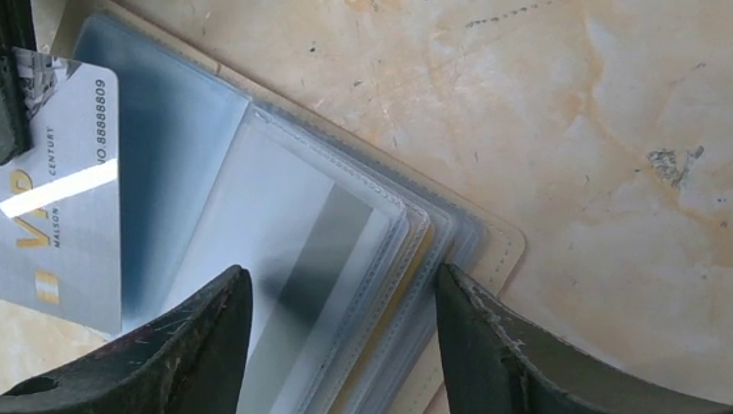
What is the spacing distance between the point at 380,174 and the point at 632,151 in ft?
0.21

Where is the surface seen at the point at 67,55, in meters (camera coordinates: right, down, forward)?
(-0.099, -0.050, 0.185)

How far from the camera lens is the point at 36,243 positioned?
0.562 ft

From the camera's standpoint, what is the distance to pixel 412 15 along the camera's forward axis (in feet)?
0.50

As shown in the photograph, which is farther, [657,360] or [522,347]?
[657,360]

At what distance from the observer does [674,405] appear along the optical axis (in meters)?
0.07

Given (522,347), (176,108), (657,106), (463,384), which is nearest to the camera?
(522,347)

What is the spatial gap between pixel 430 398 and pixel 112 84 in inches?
4.86

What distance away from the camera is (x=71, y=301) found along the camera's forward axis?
17.7cm

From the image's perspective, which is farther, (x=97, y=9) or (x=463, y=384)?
(x=97, y=9)

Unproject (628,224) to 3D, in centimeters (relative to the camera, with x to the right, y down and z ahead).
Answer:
(6.6, 0.4, 14.4)

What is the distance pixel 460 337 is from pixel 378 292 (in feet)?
0.09

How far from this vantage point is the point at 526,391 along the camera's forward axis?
3.02 inches

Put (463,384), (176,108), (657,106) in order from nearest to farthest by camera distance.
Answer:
(463,384) → (657,106) → (176,108)

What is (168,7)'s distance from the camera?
0.569 ft

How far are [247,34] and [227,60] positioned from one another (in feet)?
0.03

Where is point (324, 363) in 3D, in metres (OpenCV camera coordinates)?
(-0.011, 0.040, 0.144)

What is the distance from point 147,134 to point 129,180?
16 millimetres

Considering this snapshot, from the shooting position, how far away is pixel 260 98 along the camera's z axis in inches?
6.60

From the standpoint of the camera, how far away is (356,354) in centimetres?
14.4

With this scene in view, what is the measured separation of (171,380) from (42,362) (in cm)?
15.9

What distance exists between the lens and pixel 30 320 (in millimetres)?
207

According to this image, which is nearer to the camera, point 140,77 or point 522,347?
point 522,347
